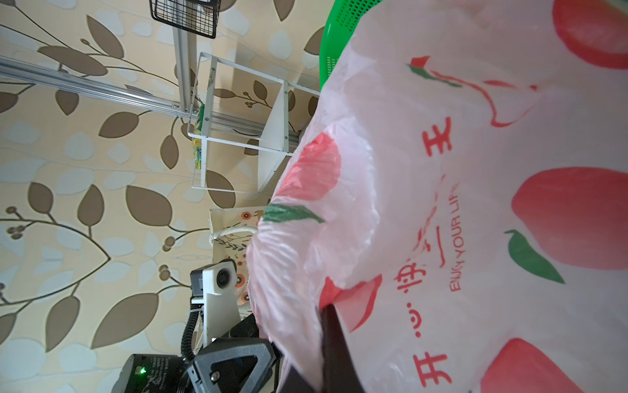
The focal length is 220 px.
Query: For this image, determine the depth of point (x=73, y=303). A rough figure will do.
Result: about 55 centimetres
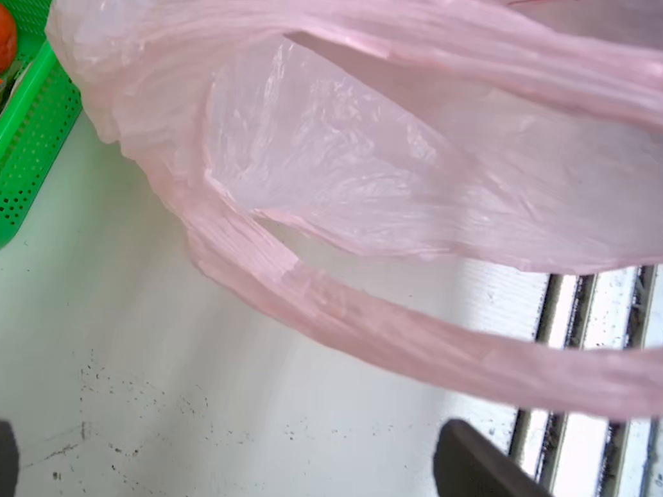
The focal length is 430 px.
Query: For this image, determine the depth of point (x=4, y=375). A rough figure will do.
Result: about 31 centimetres
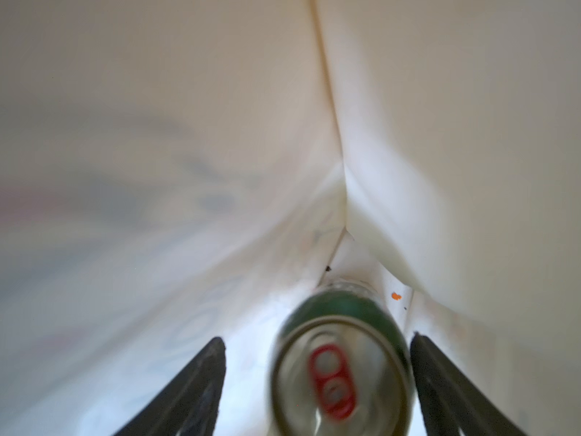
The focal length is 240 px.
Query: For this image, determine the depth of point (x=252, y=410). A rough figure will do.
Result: about 21 centimetres
